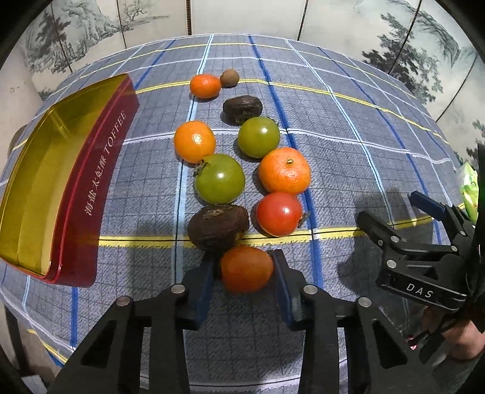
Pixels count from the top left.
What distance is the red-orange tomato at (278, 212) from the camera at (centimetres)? Close to 12 cm.
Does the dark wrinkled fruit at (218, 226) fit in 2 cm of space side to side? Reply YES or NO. NO.
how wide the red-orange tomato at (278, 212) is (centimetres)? Close to 3 cm.
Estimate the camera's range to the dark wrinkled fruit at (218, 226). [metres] That's 0.11 m.
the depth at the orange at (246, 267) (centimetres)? Its depth is about 10 cm.
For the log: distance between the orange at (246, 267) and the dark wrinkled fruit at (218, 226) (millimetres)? My estimate is 29 mm.
